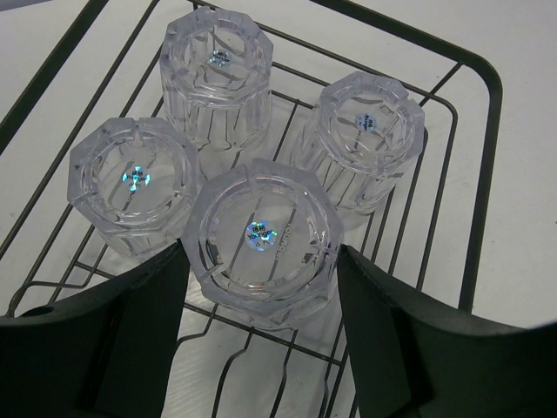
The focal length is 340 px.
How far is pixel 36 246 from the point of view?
0.262 metres

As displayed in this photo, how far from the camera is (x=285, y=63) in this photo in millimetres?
336

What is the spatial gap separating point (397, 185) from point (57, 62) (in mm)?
272

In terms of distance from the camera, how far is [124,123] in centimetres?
17.7

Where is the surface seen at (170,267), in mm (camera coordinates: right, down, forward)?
(-37, 20, 118)

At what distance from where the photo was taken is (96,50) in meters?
0.313

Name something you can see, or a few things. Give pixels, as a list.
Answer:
- rectangular black wire dish rack (480, 192)

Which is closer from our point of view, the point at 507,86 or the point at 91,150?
the point at 91,150

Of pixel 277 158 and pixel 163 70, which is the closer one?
pixel 163 70

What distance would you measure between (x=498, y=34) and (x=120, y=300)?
0.468 metres

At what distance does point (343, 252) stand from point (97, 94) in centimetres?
26.9

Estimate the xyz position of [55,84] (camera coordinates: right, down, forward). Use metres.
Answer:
(-0.197, -0.113, 0.299)

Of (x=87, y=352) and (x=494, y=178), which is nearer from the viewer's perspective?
(x=87, y=352)

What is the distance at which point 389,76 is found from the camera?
0.341m

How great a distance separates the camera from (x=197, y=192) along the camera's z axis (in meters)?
0.177

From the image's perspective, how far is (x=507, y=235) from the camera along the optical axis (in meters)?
0.313

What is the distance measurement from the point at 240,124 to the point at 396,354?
0.176 meters

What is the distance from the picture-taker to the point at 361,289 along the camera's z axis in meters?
0.108
